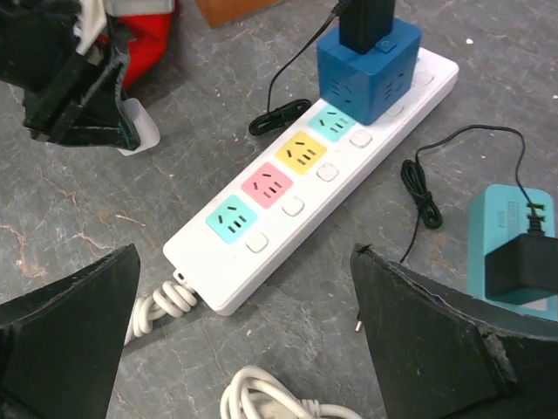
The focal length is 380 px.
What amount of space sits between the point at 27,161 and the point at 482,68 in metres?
0.48

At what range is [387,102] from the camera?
322 mm

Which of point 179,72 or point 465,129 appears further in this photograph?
point 179,72

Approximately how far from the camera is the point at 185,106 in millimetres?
399

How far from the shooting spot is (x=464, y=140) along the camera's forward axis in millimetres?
364

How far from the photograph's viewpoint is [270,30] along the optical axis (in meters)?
0.43

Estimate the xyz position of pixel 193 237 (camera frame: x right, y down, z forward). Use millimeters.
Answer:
(-72, 23, 308)

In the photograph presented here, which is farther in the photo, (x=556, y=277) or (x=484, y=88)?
(x=484, y=88)

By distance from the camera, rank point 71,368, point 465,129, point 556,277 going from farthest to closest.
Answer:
1. point 465,129
2. point 556,277
3. point 71,368

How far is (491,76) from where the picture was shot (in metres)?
0.39

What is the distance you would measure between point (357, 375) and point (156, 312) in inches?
6.57

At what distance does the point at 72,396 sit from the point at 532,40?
0.49m

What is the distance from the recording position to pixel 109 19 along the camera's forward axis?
0.24m

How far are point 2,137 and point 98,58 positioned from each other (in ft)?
0.84

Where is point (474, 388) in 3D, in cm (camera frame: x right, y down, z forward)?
(3.6, 3.3, 7.2)

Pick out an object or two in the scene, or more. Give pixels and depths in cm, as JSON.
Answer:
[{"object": "blue cube adapter", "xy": [364, 78], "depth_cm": 28.6}]

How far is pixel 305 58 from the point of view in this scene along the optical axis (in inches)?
16.23

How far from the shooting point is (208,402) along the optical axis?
11.51 inches
